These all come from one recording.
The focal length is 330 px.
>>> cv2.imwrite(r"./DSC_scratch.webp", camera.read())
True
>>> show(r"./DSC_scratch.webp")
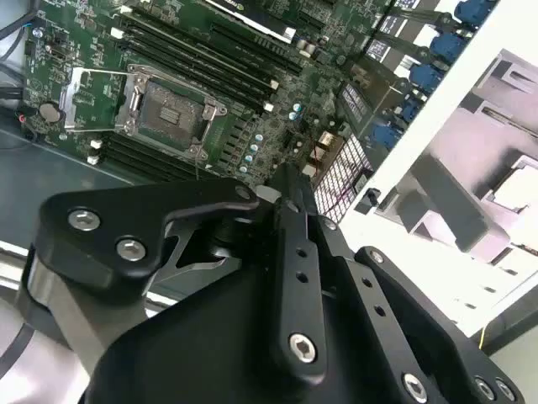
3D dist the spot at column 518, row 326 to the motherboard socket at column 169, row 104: 216.7 cm
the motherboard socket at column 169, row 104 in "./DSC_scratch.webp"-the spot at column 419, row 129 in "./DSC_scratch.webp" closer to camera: the spot at column 419, row 129 in "./DSC_scratch.webp"
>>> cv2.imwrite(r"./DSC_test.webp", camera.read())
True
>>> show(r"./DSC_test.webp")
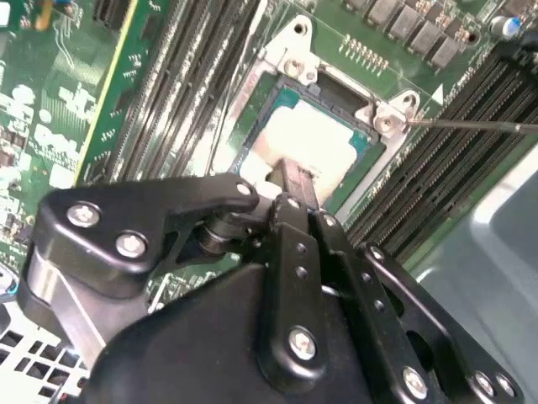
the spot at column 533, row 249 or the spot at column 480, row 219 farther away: the spot at column 480, row 219
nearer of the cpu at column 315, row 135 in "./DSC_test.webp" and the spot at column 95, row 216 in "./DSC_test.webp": the spot at column 95, row 216 in "./DSC_test.webp"
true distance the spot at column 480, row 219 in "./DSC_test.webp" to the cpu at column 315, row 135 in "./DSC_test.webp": 9.6 cm
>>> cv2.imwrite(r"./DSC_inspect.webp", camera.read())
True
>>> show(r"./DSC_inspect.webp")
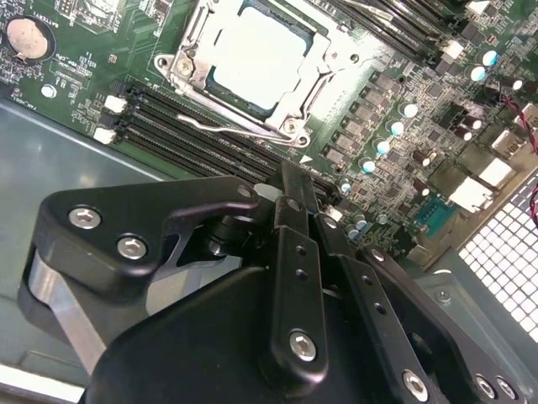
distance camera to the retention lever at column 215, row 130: 20.9 cm
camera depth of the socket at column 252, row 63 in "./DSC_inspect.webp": 18.5 cm
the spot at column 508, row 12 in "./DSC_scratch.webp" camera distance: 15.4 cm
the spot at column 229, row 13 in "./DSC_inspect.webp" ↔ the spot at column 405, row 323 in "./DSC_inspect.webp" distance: 16.6 cm
